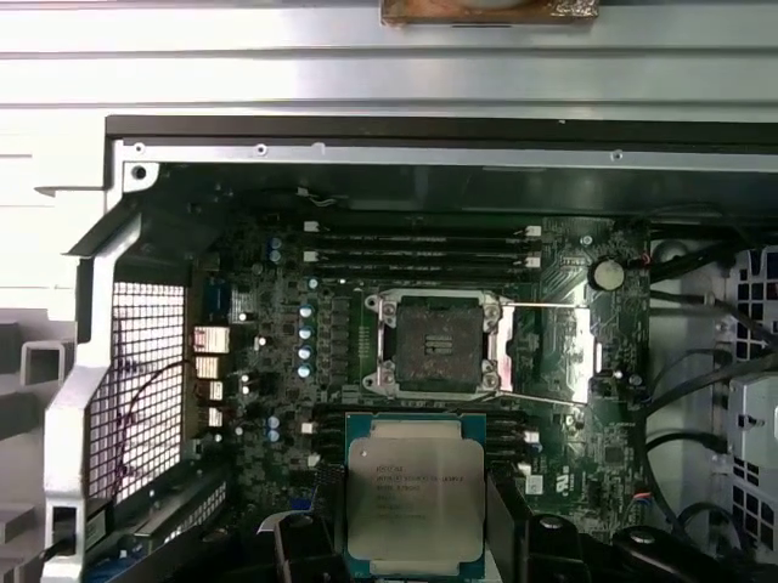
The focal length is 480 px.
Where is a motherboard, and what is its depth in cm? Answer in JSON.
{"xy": [508, 318], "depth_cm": 31.9}
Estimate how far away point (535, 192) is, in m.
0.255
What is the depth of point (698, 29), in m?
0.347
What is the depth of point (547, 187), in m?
0.235
